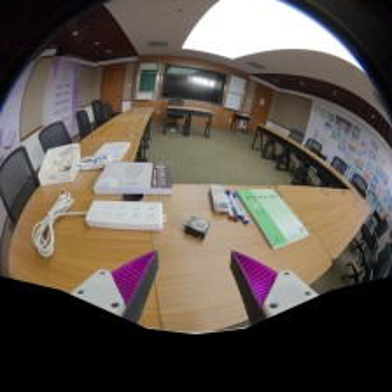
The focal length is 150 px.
Relative to the camera, is point x=191, y=137 farther off than the white power strip located at x=125, y=215? Answer yes or no.
Yes

What's the camera's distance to the small dark charger-like block located at x=196, y=224 in centimeters?
38.9 cm

Estimate the real-world distance between the white power strip located at x=125, y=215 and the wooden table located at x=184, y=263. In centimeters, please.
19.4 cm

Guess how far the wooden table located at x=184, y=263 is from the lens. In centimeters, please.
32.6 cm

How long would a straight line from the green sheet located at x=273, y=215 to the small dark charger-like block located at x=196, y=224 be in centimeters?
29.7 cm

Ranking the green sheet located at x=273, y=215 and point x=167, y=246 by distance from the camera, which comes out farther?
The green sheet located at x=273, y=215

